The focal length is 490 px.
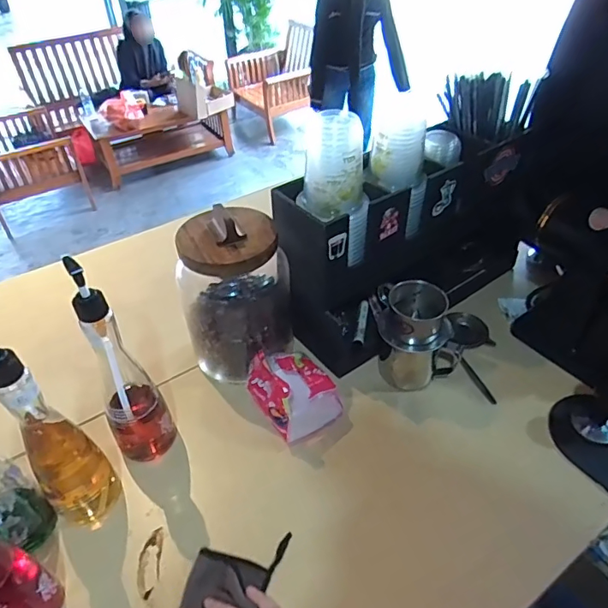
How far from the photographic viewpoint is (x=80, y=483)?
1.718ft

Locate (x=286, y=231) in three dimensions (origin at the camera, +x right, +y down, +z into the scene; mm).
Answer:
(-23, -95, 647)

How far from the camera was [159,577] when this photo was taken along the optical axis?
517mm

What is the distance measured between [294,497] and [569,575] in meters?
0.880

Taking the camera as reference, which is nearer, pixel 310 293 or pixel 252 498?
pixel 252 498

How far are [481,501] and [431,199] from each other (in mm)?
391

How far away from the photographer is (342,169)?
22.24 inches

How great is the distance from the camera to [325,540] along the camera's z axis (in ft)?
1.834

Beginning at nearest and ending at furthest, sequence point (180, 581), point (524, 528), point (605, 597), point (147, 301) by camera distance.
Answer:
point (180, 581) < point (524, 528) < point (147, 301) < point (605, 597)

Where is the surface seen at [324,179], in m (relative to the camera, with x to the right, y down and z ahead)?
(0.024, -0.147, 0.582)

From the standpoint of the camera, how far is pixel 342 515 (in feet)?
1.890

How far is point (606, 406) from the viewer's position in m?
0.595

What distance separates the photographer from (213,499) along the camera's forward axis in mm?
582

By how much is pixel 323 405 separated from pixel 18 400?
34.7cm

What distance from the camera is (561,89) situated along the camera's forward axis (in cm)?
69.4

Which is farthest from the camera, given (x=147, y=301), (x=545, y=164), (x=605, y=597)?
(x=605, y=597)

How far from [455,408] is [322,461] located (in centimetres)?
19.6

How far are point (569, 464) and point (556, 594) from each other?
751mm

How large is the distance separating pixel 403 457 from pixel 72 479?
1.255 feet

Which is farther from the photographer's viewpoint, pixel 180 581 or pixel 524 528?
pixel 524 528

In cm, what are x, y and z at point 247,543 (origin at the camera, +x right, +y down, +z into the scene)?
(-6.3, 26.6, 54.9)

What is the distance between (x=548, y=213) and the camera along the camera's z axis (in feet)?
2.173

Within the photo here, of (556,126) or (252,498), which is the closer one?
(252,498)
